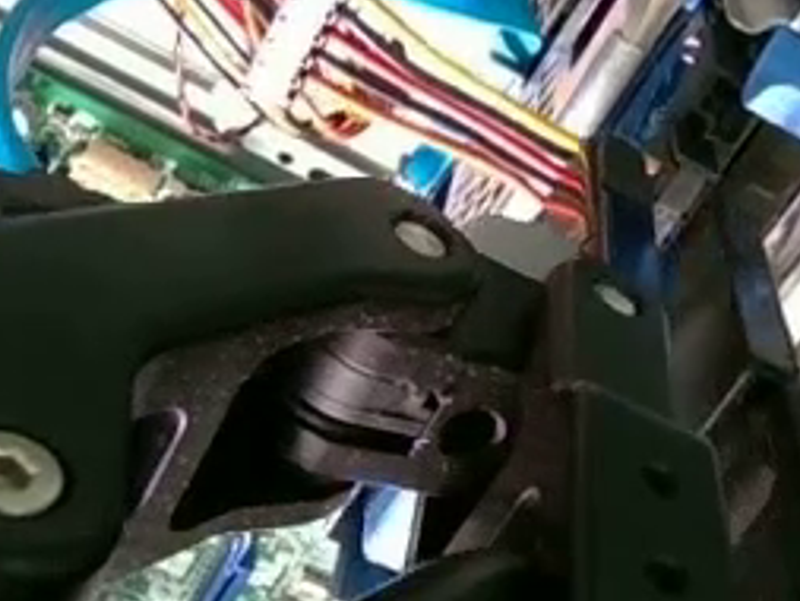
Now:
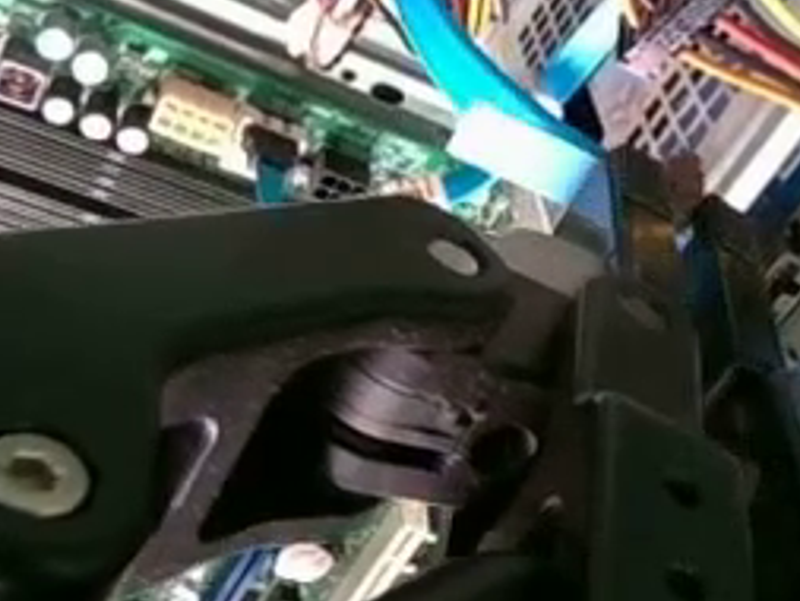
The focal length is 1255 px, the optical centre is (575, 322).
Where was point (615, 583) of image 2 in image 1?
on the gripper
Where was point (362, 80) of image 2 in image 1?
[298, 165]
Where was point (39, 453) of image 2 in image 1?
on the gripper
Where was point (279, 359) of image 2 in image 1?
on the gripper
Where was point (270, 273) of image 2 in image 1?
on the gripper
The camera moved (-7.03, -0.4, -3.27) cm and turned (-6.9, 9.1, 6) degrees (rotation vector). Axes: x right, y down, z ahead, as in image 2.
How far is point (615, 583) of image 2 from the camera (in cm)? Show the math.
Same point in image 1: it moves with the camera, so can't triangulate
Depth by eye ≈ 8.0 cm
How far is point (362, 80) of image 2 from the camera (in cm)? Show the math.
Same point in image 1: (298, 165)
Lens distortion: small
Corrected for the turn = (298, 165) rotated by (6.9, -9.1, -6) degrees = (46, 39)
Shift in x = 46 − 362 = -316 px
Pixels from centre = 46 − 575 = -529 px
Depth = (focal length × move right − pixels from centre × move ahead) ÷ shift = (1255 × (-7.03) − (-529) × (-3.27)) ÷ (-316) = (-8822.65 − 1729.83) ÷ (-316) = -10552.48 ÷ (-316) = 33.4 cm
